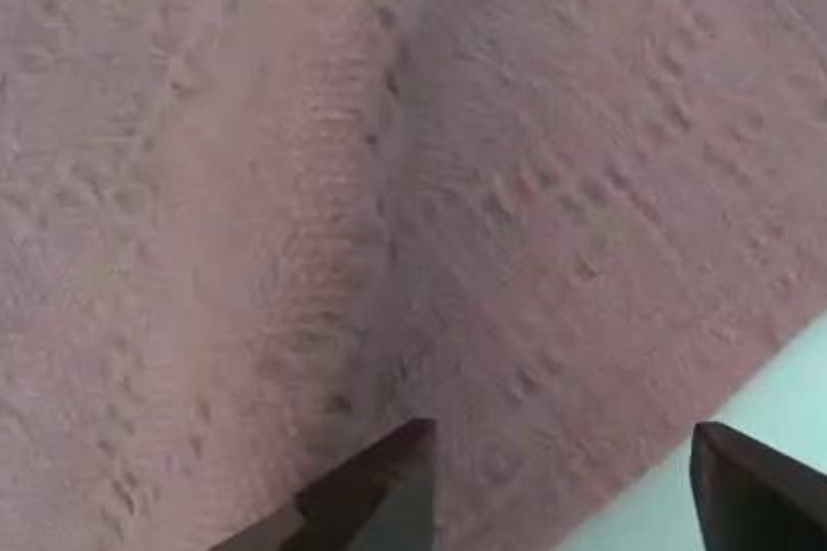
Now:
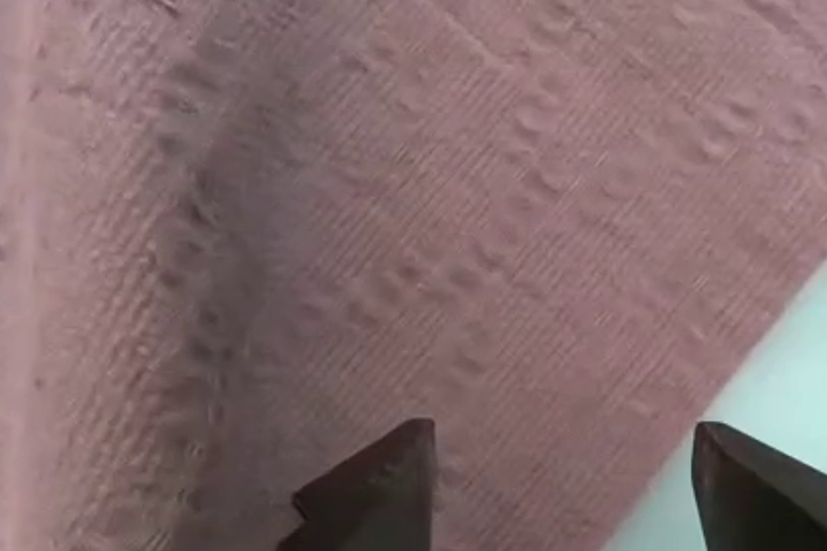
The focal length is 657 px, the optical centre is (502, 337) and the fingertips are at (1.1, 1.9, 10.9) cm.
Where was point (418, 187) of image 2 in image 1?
[565, 98]
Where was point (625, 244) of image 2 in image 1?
[742, 184]
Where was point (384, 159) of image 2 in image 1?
[538, 65]
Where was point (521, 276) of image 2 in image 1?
[643, 200]
